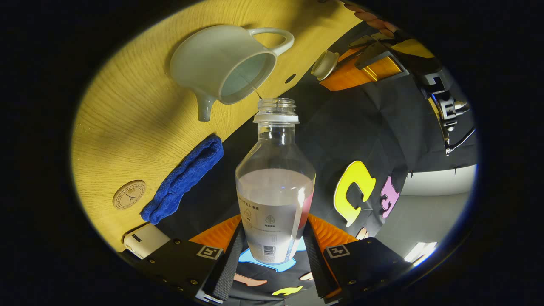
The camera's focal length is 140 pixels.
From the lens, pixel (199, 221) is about 34.8 centimeters away.
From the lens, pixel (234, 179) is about 39.6 centimeters away.
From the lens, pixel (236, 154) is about 41.1 centimeters away.
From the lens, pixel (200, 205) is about 35.9 centimeters away.
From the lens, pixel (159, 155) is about 19.7 centimeters away.
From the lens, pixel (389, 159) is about 58.1 centimeters away.
